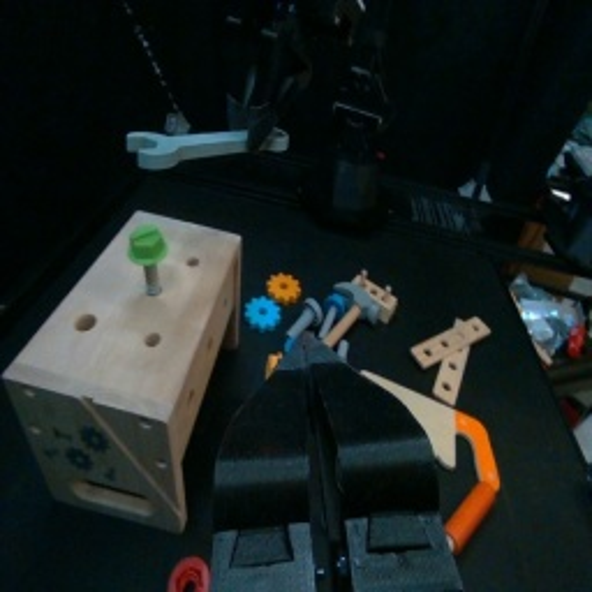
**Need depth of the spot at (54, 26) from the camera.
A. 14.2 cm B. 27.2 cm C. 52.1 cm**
C. 52.1 cm

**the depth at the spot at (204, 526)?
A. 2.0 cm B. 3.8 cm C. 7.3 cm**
C. 7.3 cm

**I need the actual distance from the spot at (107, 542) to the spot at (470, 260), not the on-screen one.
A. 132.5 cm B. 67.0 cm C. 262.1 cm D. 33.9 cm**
B. 67.0 cm

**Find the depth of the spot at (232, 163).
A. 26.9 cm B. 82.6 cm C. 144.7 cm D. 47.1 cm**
B. 82.6 cm

